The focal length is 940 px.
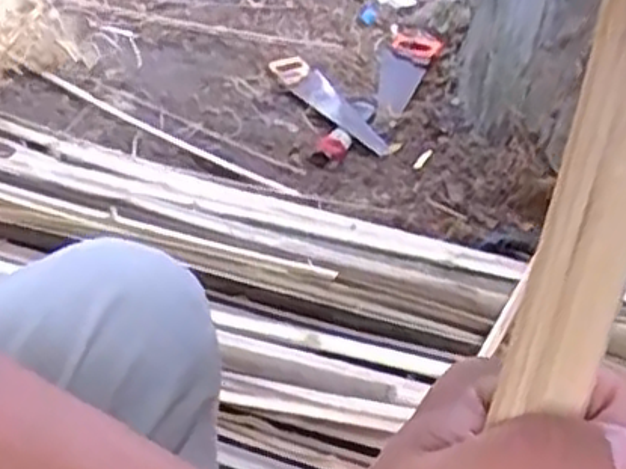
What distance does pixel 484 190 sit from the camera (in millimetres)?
1588

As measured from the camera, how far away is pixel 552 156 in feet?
5.155

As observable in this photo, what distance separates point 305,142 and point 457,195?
0.367 meters

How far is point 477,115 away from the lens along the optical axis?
199.9 centimetres

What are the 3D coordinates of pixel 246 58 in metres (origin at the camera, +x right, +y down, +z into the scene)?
(-0.149, -0.395, 2.107)

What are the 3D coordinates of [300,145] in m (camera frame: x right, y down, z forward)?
(-0.023, -0.168, 1.782)

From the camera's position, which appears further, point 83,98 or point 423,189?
point 83,98

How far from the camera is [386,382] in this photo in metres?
1.158

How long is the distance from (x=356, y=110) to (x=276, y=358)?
0.870 m

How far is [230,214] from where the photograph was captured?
1384mm

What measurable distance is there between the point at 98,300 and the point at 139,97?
1449 millimetres

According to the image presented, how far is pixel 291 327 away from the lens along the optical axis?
3.976ft

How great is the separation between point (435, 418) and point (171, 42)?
193.6cm

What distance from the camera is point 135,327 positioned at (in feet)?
1.414

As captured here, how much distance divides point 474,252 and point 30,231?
2.053ft

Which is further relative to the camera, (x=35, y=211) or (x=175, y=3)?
(x=175, y=3)

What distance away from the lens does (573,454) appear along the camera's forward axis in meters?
0.238

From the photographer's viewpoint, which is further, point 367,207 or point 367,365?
point 367,207

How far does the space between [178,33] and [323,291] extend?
1.079 metres

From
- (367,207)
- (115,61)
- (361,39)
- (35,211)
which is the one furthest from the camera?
(361,39)

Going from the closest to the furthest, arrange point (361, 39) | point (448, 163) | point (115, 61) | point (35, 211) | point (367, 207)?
point (35, 211), point (367, 207), point (448, 163), point (115, 61), point (361, 39)

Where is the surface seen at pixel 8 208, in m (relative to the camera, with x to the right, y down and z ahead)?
(-0.436, -0.037, 1.346)

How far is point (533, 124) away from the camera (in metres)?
1.639
